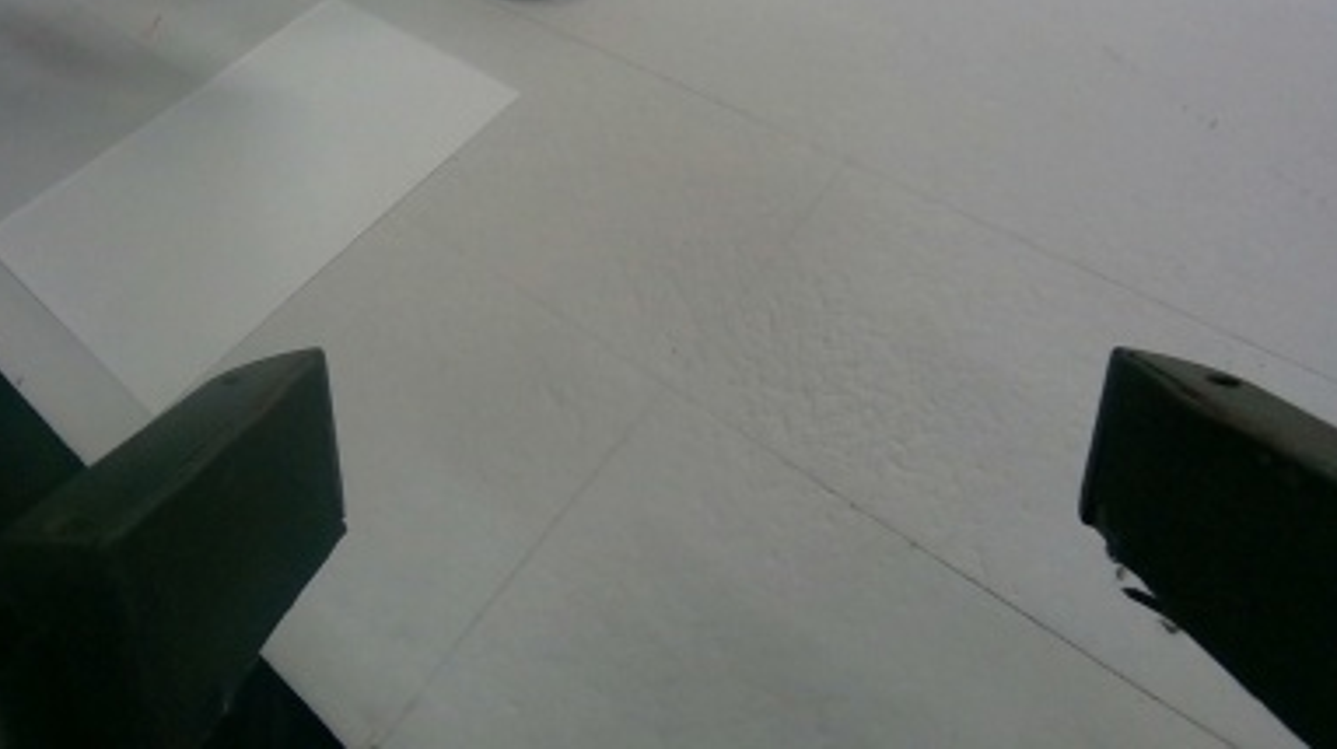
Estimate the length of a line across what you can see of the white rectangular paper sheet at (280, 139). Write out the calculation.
Physical size ~ 14.7 cm
Endpoints: (68, 327), (401, 33)
Size in the image = sqrt((401 - 68)**2 + (327 - 33)**2) = 444 px
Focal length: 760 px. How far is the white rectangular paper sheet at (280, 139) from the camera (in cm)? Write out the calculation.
Depth = focal length * physical size / size in the image = 760 * 14.7 / 444 = 25.2 cm
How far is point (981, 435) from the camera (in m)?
0.181
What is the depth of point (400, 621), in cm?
17.2
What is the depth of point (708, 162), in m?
0.234
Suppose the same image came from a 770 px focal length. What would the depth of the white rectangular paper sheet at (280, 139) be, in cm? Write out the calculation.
Depth = focal length * physical size / size in the image = 770 * 14.7 / 444 = 25.5 cm
